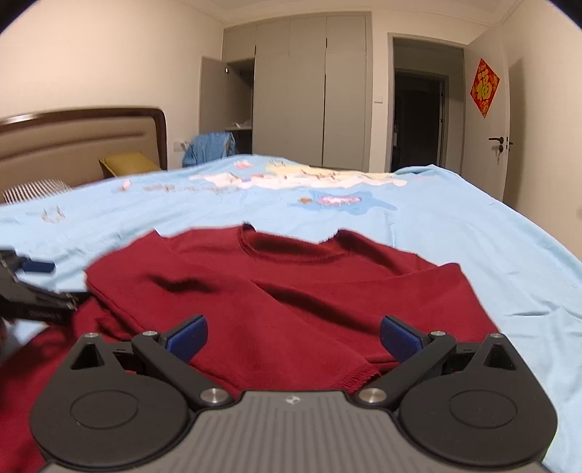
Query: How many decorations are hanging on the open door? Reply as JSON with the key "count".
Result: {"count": 1}
Query: Depth-wise, the surface at column 412, row 98 or the surface at column 112, row 131: which comes first?
Result: The surface at column 112, row 131
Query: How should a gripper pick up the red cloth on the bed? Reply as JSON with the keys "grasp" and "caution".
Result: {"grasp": "Pinch a raised fold of the cloth and lift slowly", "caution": "Avoid pinching the bedsheet underneath along with it"}
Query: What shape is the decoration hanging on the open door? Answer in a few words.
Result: A diamond shape
Query: The red sweater at pixel column 291, row 291 — depth? [meters]
Result: 0.247 m
Query: Depth of the surface at column 467, row 236 from the viewer? [meters]
Result: 0.430 m
Query: Please compute the straight-line distance between the surface at column 256, row 131 and the red sweater at pixel column 291, row 291. [meters]
Result: 2.902 m
